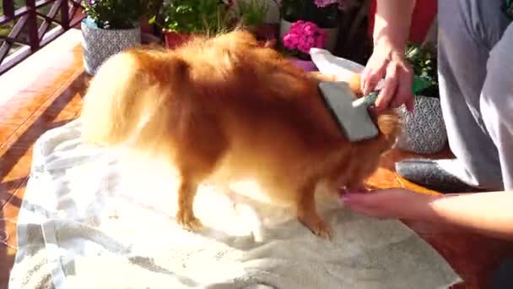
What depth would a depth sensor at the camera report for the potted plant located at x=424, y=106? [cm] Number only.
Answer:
176
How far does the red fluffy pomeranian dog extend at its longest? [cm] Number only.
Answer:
46
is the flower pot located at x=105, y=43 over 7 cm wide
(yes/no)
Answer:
yes
